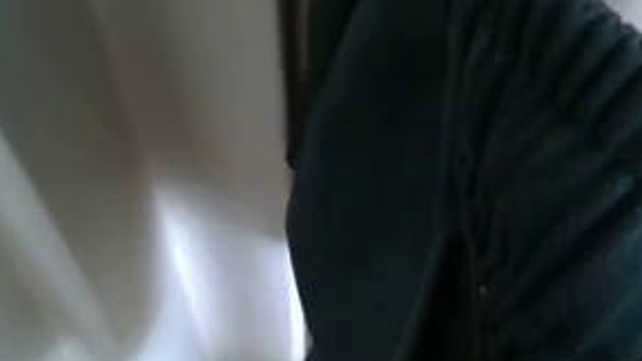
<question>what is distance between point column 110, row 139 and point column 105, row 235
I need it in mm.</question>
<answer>I get 118 mm.</answer>
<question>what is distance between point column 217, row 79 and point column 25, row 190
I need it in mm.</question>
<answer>I get 173 mm.</answer>
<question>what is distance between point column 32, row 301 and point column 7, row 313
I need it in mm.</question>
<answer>I get 24 mm.</answer>
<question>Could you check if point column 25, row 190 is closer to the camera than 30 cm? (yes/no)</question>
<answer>No.</answer>
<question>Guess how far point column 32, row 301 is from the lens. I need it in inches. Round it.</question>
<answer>31 in.</answer>
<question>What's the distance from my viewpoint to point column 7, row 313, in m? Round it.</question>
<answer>Looks like 0.79 m.</answer>
